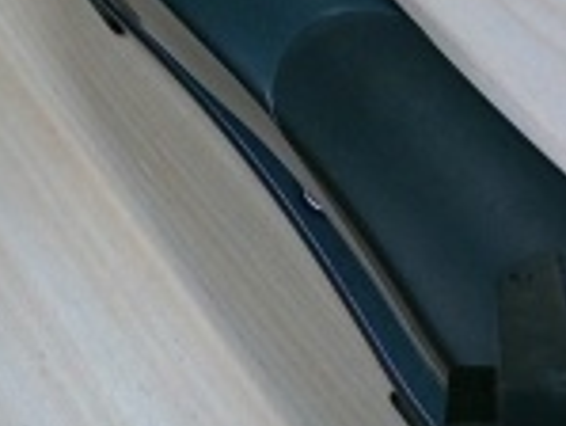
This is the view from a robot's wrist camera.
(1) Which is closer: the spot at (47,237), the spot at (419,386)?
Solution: spot at (419,386)
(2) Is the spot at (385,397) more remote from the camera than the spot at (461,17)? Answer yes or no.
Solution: No.
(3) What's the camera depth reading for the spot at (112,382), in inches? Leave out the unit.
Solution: 8.2
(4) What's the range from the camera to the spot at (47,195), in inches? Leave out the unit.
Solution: 9.2
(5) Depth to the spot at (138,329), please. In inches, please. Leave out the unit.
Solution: 8.3
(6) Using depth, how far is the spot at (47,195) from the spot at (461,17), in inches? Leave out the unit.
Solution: 4.7
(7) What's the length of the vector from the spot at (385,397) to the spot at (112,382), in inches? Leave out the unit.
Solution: 2.6
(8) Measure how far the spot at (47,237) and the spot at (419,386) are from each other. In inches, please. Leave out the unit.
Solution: 4.3
